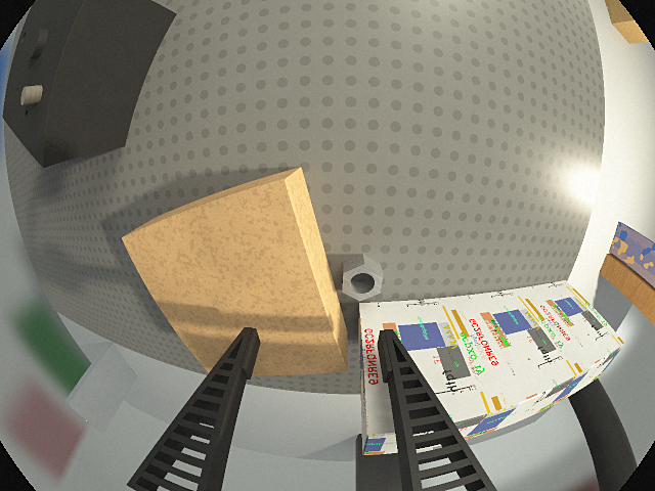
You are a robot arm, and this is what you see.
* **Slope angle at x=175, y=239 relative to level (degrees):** 0 degrees
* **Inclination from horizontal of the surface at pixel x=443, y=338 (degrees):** 90 degrees
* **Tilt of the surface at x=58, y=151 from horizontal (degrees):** 90 degrees
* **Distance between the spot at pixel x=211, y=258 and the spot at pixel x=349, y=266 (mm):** 84 millimeters
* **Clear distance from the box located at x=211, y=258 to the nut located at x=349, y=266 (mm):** 6 millimeters
